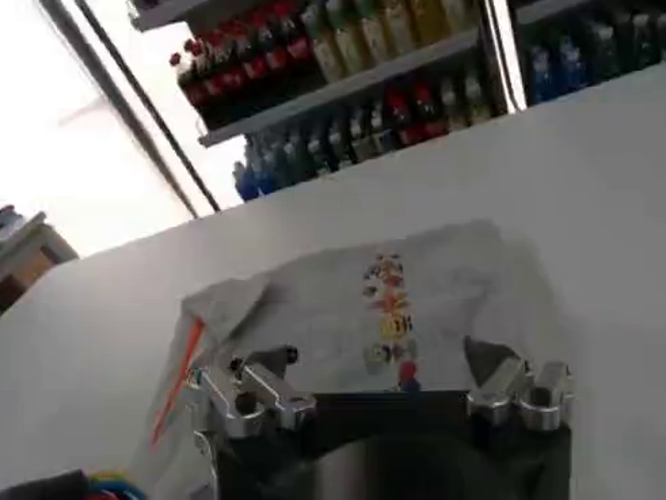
From the viewpoint of this photo, point (125,205) is 2.6 m away.
The camera sees point (53,72) at a depth of 2.2 m.
Of point (179,321) and point (277,53), the one sitting further away is point (277,53).
For point (19,459) versus point (202,137), the deeper object is point (202,137).
Point (114,219) appears at a camera distance of 2.7 m.
The distance from point (202,137) to point (19,459) is 1.2 m.
